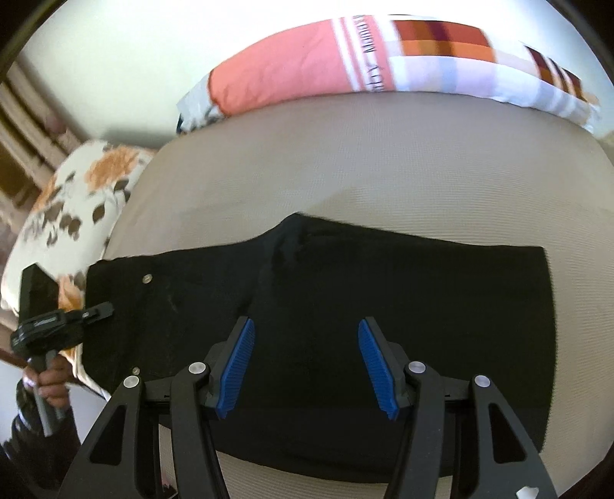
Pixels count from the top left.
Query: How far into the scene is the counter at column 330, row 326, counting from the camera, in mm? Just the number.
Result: Counter not found.
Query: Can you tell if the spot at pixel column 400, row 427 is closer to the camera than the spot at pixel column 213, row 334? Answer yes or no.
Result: Yes.
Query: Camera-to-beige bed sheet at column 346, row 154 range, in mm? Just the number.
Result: 284
